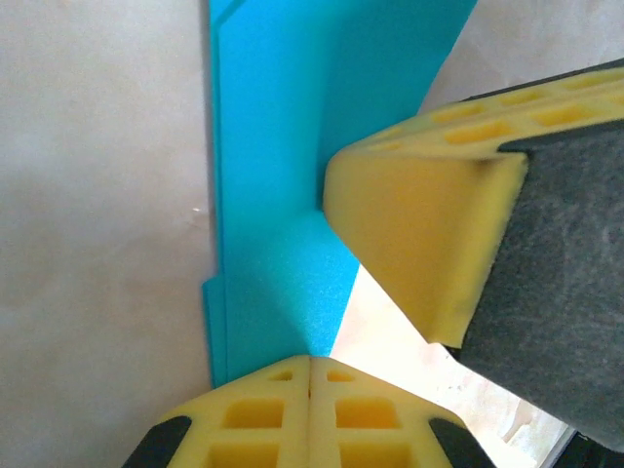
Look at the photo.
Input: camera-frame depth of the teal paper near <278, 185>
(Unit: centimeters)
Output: 7.6 centimeters.
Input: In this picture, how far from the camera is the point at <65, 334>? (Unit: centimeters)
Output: 6.1 centimeters.
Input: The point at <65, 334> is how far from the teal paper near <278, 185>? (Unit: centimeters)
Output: 4.4 centimeters.
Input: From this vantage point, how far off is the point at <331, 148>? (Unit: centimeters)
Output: 8.1 centimeters.
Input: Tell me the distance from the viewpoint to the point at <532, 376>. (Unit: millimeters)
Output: 61 millimeters.
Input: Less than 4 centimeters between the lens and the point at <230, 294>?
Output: No.
